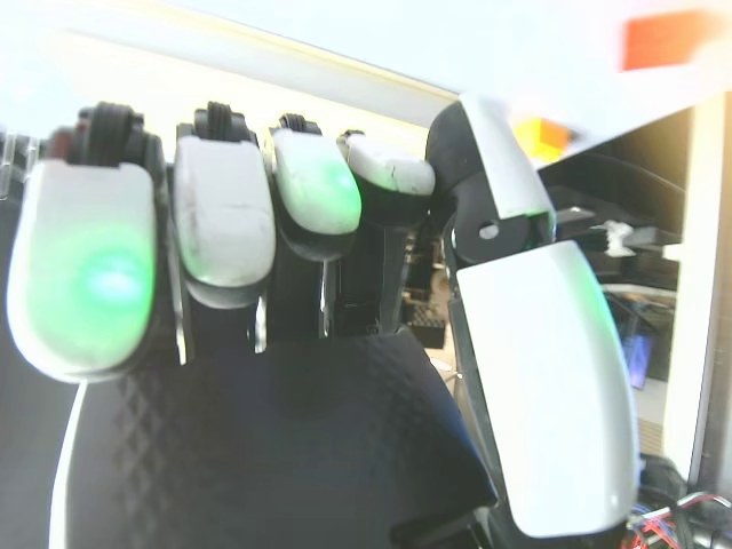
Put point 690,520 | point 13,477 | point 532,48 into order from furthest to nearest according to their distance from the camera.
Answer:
point 13,477 → point 690,520 → point 532,48

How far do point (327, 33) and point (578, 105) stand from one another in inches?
6.67

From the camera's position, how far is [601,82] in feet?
0.704

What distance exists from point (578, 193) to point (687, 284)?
0.447 metres

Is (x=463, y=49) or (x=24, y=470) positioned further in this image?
(x=24, y=470)

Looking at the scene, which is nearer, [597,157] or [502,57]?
[502,57]

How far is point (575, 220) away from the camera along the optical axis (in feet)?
3.439

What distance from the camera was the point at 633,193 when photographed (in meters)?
0.870

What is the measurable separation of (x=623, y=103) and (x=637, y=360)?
177.5cm

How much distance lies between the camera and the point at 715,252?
1.345ft

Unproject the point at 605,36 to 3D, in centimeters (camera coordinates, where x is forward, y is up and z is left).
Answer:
(17.9, 13.4, -12.1)

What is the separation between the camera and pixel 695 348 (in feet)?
1.418

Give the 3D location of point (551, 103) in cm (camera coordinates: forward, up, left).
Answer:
(24.3, 13.1, -12.3)

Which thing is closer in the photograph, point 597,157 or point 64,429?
point 64,429

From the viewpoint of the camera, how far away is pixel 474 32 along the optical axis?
0.192 metres

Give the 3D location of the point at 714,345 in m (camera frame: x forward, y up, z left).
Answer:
(0.395, -0.055, -0.389)

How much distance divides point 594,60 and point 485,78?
6.1 cm

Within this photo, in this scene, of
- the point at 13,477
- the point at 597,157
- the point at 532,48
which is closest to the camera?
the point at 532,48

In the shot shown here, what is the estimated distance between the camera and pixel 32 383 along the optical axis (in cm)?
48.9

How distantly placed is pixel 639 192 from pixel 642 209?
4.9cm

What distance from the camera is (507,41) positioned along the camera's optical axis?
0.194 m

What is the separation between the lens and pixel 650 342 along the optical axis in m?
1.572

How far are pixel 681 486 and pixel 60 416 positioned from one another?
81.4cm
